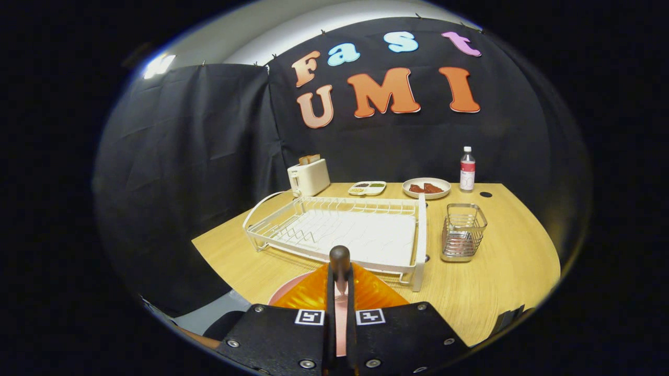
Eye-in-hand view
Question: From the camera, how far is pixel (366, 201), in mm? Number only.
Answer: 472

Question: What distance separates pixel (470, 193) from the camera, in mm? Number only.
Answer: 509

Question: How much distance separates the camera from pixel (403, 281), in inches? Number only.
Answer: 9.2

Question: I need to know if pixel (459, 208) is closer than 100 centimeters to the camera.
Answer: Yes.

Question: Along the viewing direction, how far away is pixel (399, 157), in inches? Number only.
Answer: 31.4

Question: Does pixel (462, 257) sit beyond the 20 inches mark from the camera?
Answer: No.

